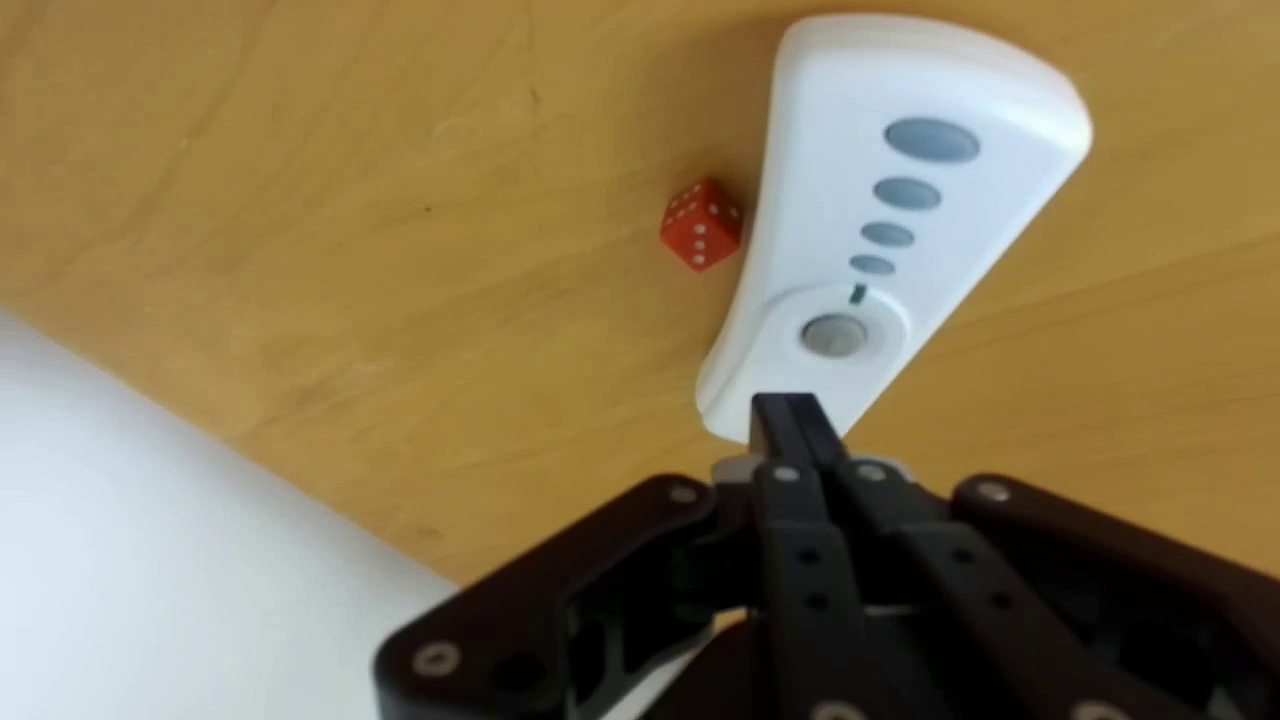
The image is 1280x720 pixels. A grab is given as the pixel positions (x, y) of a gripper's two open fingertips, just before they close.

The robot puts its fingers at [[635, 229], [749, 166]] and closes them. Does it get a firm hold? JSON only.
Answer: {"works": true}

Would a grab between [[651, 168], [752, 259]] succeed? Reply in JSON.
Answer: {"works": true}

